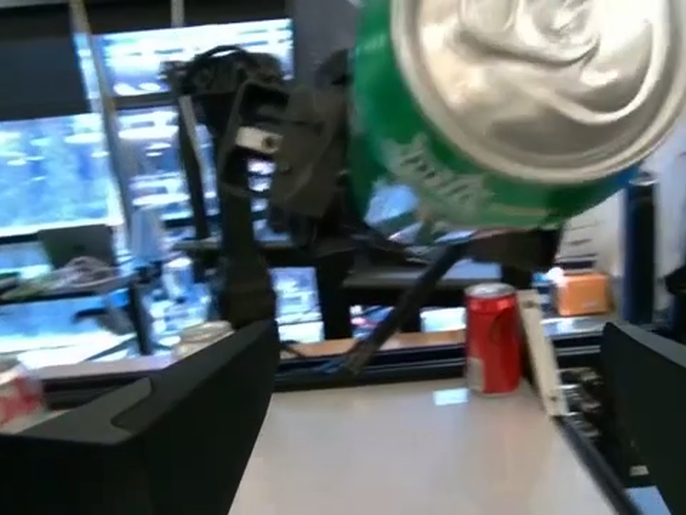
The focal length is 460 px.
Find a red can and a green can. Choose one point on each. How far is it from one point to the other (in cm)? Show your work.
Red can: at (493, 308), depth ≈ 54.4 cm
Green can: at (489, 86), depth ≈ 16.0 cm
Gap across the image ≈ 14.9 cm
Depth gap = 54.4 - 16.0 = 38.4 cm
Total distance = √(gap across the image² + depth gap²) = √(14.9² + 38.4²) = 41.2 cm
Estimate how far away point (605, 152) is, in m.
0.165
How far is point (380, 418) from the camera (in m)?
0.530
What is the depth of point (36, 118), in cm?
321.1
